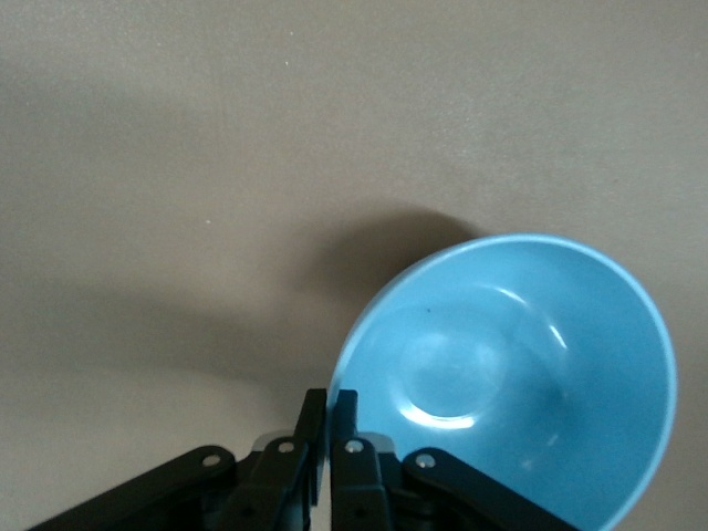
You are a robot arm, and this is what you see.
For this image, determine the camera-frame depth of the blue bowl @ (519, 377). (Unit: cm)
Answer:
approx. 18.4 cm
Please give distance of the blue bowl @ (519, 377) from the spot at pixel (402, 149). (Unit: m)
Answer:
approx. 0.109 m
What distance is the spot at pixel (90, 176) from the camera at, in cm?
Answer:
approx. 15.8 cm
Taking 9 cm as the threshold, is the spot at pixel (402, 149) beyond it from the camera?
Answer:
yes
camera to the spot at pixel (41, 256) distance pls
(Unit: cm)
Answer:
approx. 16.3 cm
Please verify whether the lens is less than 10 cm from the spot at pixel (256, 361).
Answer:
no
